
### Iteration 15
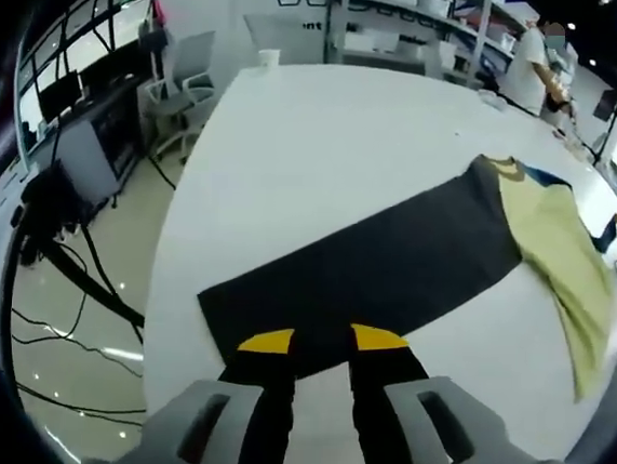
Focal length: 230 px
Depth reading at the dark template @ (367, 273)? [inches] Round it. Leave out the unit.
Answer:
7

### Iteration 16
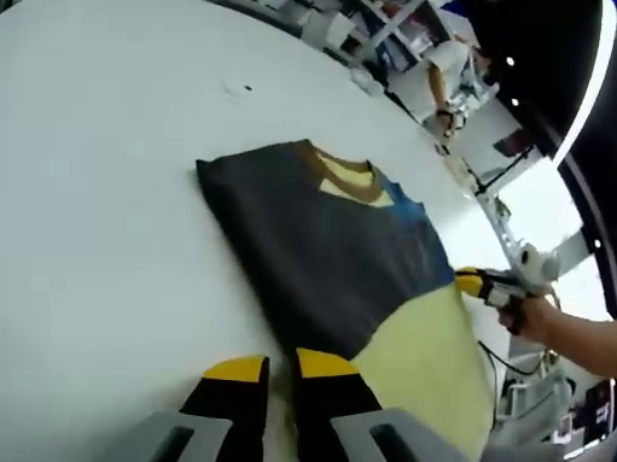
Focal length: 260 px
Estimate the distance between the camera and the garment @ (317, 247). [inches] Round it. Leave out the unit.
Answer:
7
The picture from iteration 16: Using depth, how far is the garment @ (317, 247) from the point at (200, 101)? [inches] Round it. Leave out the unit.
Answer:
7

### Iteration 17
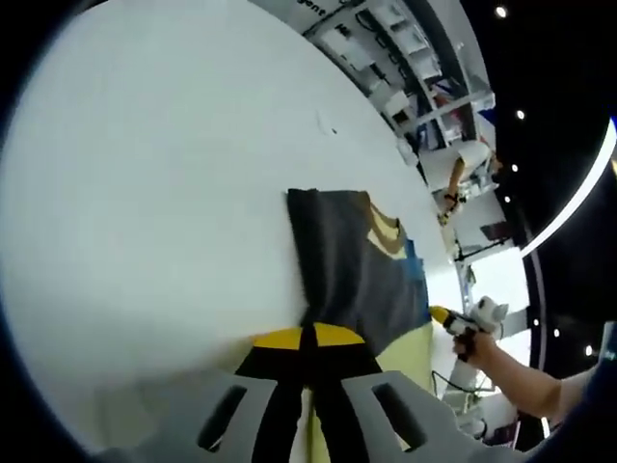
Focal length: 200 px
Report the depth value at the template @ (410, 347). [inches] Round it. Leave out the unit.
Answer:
10
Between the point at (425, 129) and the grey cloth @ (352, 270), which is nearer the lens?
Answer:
grey cloth @ (352, 270)
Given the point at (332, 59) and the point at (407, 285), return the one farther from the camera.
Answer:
point at (332, 59)

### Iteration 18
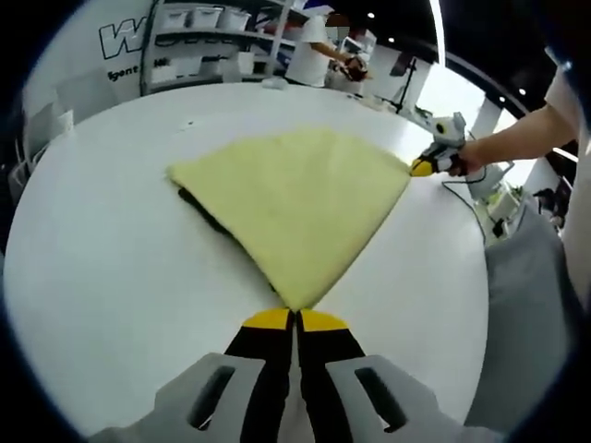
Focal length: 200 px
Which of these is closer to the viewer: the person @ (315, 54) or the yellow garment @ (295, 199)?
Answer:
yellow garment
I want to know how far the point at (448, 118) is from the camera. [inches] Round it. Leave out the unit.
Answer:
11
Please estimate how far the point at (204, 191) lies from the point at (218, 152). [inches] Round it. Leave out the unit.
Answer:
3
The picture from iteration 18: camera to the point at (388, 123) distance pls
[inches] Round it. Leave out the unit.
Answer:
32
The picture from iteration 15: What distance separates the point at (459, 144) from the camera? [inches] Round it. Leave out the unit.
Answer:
13
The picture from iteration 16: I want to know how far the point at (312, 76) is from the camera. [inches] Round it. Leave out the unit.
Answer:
19
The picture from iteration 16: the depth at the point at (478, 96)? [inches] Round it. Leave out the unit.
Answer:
131
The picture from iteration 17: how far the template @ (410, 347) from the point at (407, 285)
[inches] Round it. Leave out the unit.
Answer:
4
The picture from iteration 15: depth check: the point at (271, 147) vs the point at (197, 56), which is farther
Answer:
point at (197, 56)
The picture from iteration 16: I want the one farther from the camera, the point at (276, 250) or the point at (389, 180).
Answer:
point at (389, 180)
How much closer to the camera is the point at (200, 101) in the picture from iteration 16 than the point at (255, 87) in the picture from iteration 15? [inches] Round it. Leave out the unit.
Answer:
12
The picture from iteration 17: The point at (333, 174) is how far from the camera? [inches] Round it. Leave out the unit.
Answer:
9
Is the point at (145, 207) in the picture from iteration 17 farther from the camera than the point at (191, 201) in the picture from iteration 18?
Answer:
no
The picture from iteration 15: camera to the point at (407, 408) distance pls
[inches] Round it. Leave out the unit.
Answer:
2
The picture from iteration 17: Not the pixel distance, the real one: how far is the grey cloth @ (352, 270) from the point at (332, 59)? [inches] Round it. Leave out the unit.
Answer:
78
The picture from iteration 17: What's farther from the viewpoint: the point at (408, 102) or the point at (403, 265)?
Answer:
point at (408, 102)
